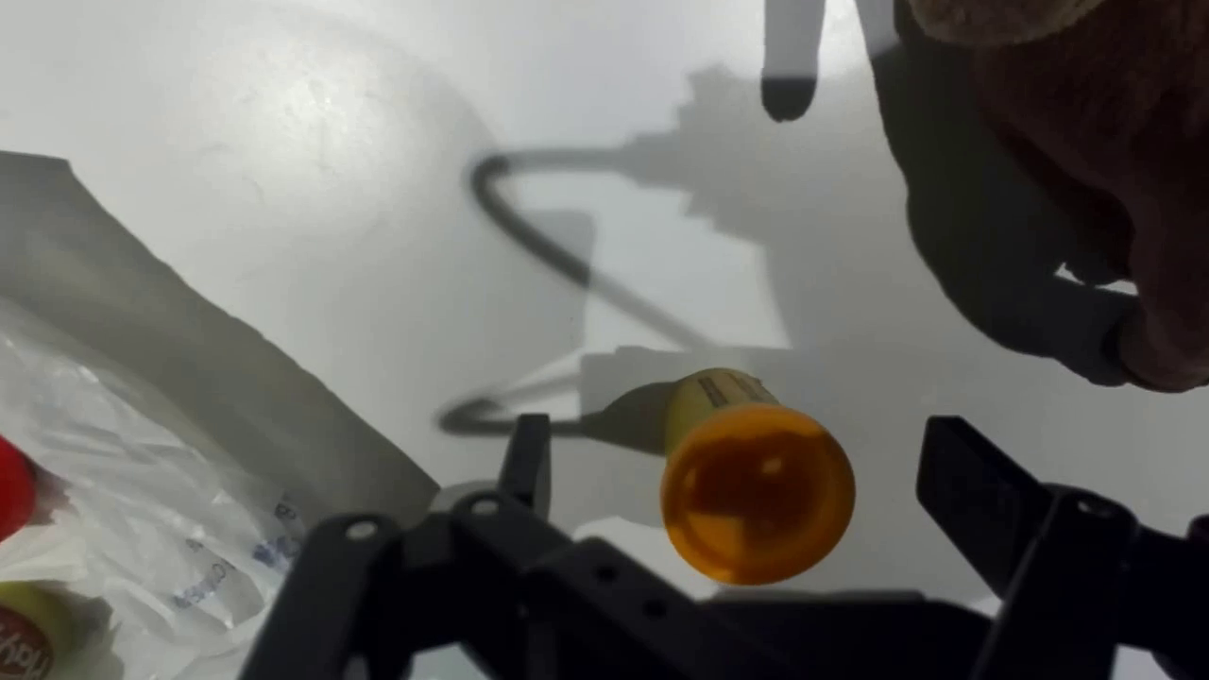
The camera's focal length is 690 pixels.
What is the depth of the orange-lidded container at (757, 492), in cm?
17.4
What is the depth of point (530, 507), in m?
0.125
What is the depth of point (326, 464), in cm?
23.3
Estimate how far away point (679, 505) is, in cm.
17.7
